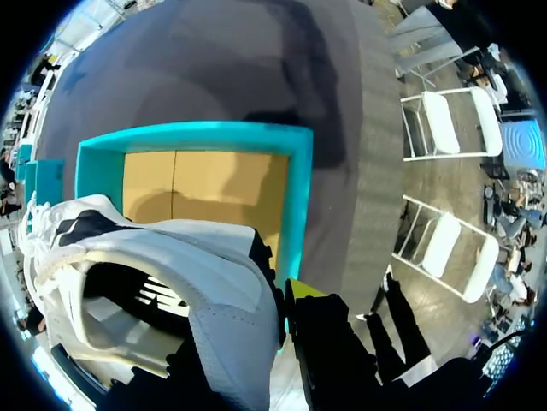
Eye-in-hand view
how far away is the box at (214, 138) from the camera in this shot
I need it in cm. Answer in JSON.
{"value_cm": 20.8}
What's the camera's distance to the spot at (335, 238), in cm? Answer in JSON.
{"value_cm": 32.5}
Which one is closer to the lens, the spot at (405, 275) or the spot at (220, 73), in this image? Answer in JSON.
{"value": "spot at (220, 73)"}
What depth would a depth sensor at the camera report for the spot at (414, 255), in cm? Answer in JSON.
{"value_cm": 117.4}
